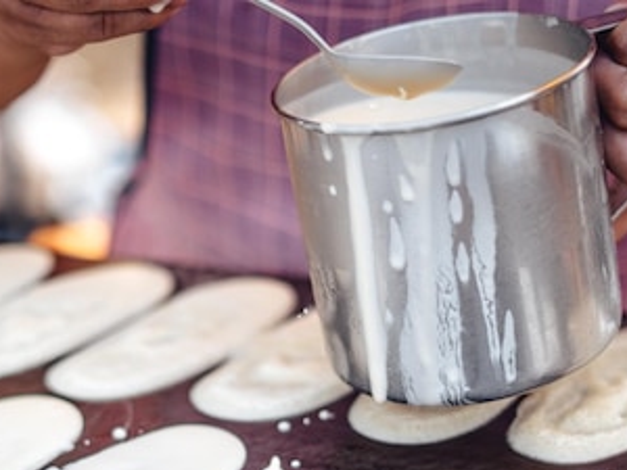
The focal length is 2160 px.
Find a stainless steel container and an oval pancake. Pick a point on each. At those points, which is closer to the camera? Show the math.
Stainless steel container: at (458, 214), depth ≈ 63.8 cm
Oval pancake: at (613, 397), depth ≈ 74.2 cm
Depths: 63.8 < 74.2
Answer: stainless steel container
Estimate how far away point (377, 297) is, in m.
0.659
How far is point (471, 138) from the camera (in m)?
0.624
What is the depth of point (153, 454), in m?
0.734
